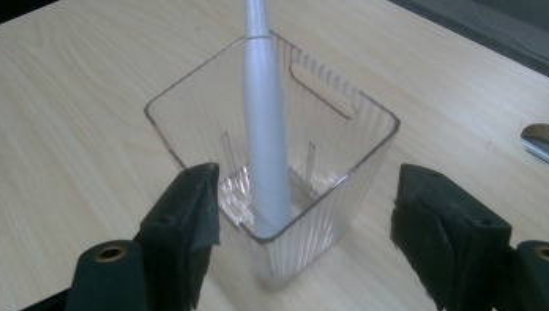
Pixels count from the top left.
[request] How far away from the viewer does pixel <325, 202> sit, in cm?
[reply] 15.6 cm
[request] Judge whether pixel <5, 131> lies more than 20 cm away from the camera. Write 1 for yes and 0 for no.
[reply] 1
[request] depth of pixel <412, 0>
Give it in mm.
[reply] 1598 mm
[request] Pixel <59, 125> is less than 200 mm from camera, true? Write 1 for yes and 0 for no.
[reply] 0
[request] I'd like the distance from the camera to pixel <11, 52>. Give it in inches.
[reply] 15.5 in
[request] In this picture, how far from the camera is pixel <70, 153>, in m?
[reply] 0.303 m
